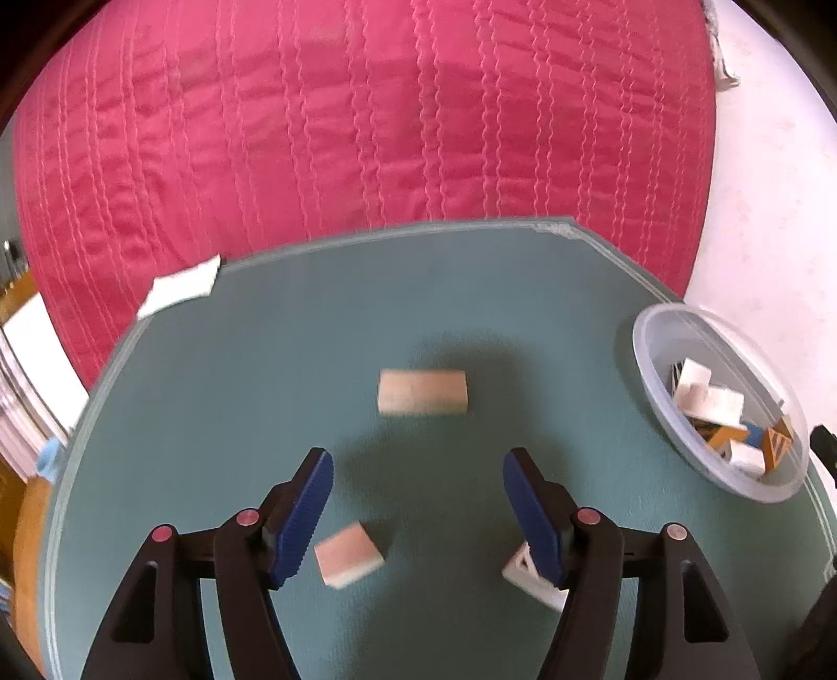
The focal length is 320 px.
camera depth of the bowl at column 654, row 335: 9.4 inches.
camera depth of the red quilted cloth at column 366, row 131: 15.3 inches.
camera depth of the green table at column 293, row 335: 11.6 inches.
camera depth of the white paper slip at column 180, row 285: 15.8 inches.
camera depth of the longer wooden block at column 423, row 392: 8.5 inches.
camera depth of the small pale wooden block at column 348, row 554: 5.5 inches.
